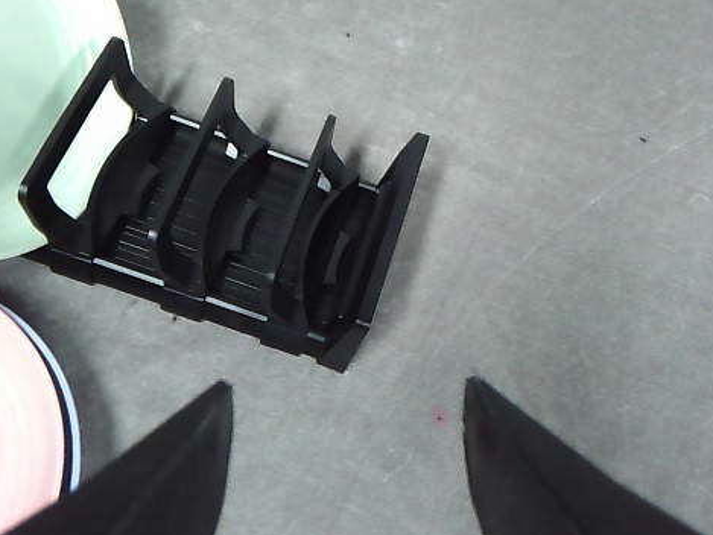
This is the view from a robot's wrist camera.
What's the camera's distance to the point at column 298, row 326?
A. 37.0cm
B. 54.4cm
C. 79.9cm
A.
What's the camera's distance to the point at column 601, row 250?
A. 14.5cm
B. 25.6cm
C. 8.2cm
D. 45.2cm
D.
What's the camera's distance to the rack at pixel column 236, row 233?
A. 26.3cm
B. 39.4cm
B.
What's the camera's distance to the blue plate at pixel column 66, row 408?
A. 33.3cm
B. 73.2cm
A.
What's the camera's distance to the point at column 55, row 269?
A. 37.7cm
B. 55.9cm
A.
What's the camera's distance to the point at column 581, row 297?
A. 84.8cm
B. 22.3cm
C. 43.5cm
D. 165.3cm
C.
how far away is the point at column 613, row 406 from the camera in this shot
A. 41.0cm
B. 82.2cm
A.
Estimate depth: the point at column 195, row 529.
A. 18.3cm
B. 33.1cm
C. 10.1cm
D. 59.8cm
C.
